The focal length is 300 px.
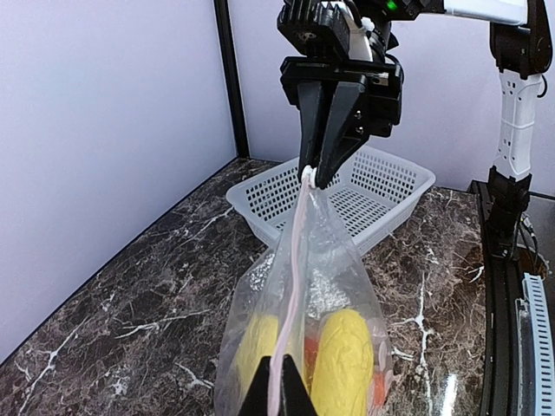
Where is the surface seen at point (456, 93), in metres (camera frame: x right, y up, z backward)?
(0.456, 0.284, -0.591)

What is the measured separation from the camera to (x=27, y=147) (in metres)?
0.40

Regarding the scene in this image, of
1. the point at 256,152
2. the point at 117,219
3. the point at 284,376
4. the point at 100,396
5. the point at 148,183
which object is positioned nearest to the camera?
the point at 284,376

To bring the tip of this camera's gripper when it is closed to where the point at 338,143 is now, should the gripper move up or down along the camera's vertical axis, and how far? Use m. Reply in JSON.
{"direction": "up", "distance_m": 0.102}

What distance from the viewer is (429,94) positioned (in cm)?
63.1

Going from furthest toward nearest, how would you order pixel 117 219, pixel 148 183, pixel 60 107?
pixel 148 183
pixel 117 219
pixel 60 107

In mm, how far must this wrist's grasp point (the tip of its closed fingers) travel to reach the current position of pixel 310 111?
177

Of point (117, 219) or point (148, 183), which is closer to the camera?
point (117, 219)

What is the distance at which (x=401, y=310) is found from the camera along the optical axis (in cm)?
40.5

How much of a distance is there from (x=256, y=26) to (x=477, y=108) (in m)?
0.64

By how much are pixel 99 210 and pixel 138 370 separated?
35.6 cm

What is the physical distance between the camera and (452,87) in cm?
59.2

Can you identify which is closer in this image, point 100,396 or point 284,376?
point 284,376

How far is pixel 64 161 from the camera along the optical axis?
476 millimetres

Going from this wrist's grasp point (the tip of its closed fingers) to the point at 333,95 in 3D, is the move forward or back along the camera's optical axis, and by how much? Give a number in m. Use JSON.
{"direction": "forward", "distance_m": 0.111}

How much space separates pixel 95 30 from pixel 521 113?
0.79 m

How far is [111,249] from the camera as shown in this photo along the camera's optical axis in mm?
606

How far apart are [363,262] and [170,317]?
0.34 meters

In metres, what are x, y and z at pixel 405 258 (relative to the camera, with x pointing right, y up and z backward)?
(0.243, -0.089, -0.493)

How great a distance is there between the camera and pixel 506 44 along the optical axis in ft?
0.98

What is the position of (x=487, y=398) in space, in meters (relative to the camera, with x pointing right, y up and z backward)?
(0.281, -0.244, -0.257)

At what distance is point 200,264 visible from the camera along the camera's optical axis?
1.791 feet

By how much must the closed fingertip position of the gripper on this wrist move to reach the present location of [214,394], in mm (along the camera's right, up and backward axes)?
(-73, -180, -230)

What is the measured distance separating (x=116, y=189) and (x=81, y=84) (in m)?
0.24

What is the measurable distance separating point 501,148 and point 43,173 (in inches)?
32.59

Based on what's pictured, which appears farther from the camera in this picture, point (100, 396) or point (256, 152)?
point (256, 152)

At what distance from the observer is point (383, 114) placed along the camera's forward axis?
22.7 cm
